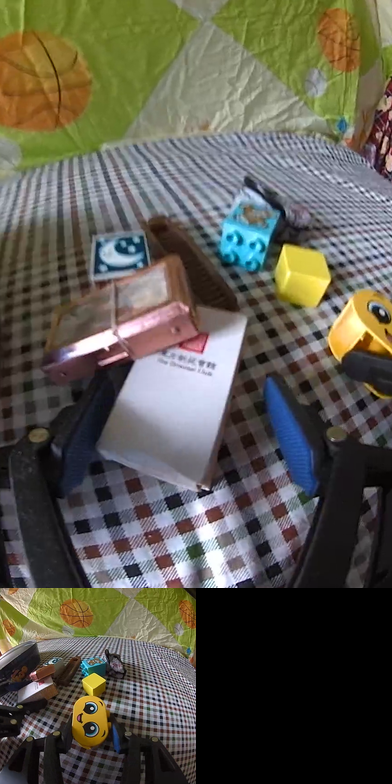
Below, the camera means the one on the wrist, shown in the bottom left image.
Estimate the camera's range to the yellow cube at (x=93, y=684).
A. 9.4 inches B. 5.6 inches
B.
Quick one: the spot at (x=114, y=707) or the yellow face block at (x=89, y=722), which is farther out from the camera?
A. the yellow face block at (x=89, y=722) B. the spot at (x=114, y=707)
B.
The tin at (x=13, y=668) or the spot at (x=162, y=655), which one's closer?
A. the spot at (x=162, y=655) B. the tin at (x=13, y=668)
B.
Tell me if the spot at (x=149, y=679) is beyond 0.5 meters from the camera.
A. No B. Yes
A.
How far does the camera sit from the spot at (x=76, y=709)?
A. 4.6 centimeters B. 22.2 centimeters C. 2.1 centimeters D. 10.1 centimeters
D.
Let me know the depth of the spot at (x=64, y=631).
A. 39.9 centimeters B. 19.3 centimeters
A.
